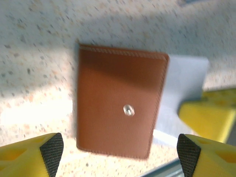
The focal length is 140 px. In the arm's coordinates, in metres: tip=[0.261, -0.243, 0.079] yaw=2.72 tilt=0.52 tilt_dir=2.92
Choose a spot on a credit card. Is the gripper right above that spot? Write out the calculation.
Credit card: at (186, 83)
Going straight down, the gripper lands at: (96, 110)
Offset right in the image ≈ 0.067 m
Offset up in the image ≈ 0.026 m
Image right, in the arm's axes = (cos(yaw), sin(yaw)) = (cos(2.72), sin(2.72)) = (-0.912, 0.409)
Image up, in the arm's axes = (-sin(yaw), cos(yaw)) = (-0.409, -0.912)
Move = offset right * image right + offset up * image up = 0.067 * (-0.912, 0.409) + 0.026 * (-0.409, -0.912) = (-0.072, 0.004) m
Target = tip + move = (0.261, -0.243) + (-0.072, 0.004) = (0.189, -0.239) m
Distance to move = sqrt((-0.072)^2 + 0.004^2) = 0.072 m
Lined up (within 0.02 m)? 0.072 >= 0.02, so no
